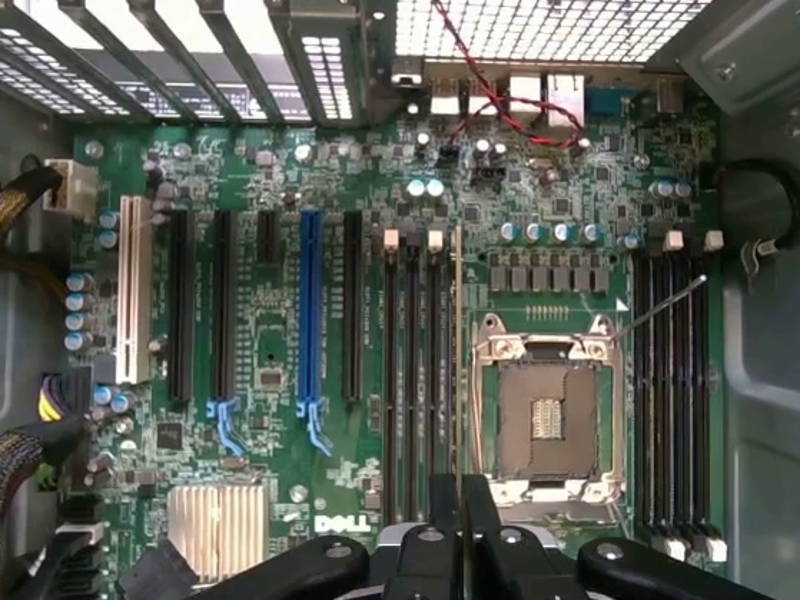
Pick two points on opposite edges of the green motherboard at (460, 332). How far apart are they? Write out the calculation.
True span ≈ 32.2 cm
Opposite edges: (72, 362), (720, 312)
Span in pixels = √((720 - 72)² + (362 - 312)²) = 650 px
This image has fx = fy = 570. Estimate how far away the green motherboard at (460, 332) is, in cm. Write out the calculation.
Distance = focal length · true span / span in pixels = 570 · 32.2 / 650 = 28.2 cm
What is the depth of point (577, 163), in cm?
28.6
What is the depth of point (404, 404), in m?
0.273
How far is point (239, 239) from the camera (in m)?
0.275
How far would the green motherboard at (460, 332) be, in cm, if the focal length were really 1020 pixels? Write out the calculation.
Distance = focal length · true span / span in pixels = 1020 · 32.2 / 650 = 50.5 cm
